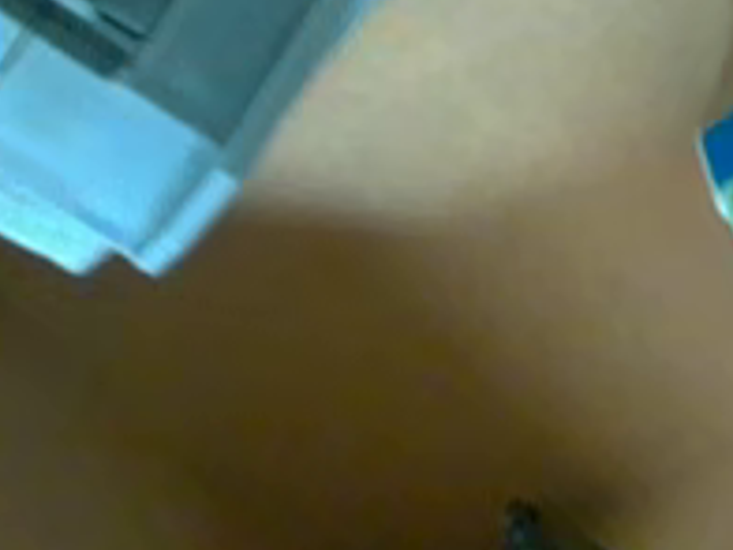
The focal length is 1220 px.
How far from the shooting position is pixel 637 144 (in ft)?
0.618

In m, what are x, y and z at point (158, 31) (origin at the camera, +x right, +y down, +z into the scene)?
(-0.017, -0.020, 0.100)

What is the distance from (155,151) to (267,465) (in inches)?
5.53

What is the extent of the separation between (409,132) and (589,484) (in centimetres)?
8.0

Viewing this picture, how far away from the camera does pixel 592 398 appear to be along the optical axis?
0.220 meters

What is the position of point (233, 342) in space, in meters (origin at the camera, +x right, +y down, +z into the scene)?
(-0.024, 0.012, 0.216)

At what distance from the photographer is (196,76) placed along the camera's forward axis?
101mm

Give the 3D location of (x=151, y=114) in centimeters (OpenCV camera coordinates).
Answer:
(-1.8, -1.4, 10.1)

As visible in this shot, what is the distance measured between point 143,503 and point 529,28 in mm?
109

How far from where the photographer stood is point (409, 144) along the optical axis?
190 mm

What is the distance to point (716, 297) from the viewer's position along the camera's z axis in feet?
0.674

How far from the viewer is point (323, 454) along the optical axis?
9.13 inches

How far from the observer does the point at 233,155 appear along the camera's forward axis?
0.102m

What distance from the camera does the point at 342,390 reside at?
0.222m

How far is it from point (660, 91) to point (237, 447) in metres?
0.102

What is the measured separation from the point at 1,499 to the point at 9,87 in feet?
0.366

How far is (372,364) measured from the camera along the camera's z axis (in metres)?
0.218

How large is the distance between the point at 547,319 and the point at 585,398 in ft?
0.060
